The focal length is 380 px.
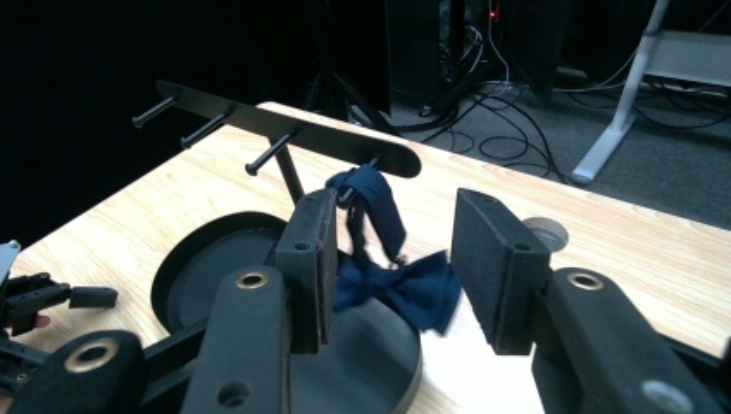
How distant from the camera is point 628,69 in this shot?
61.17 inches

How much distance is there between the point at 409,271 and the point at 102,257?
417 mm

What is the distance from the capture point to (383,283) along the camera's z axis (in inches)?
10.15

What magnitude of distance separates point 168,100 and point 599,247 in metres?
0.407

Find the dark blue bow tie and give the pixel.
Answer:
(400,288)

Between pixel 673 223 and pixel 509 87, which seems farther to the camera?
pixel 509 87

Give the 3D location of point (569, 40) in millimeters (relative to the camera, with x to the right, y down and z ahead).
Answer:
(1003, -814, 1822)

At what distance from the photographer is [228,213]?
1.607ft

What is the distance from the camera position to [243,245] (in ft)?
1.428

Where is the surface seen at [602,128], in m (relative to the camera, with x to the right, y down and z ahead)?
(0.958, -0.315, 1.501)

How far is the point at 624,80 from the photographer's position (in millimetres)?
1597

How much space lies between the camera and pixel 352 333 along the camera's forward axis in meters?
0.332

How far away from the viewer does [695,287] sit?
0.313 metres

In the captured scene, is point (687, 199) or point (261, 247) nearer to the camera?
point (261, 247)

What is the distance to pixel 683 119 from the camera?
1.470 metres

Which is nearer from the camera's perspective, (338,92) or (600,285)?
(600,285)

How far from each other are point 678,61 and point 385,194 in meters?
1.526

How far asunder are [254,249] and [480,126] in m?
1.434
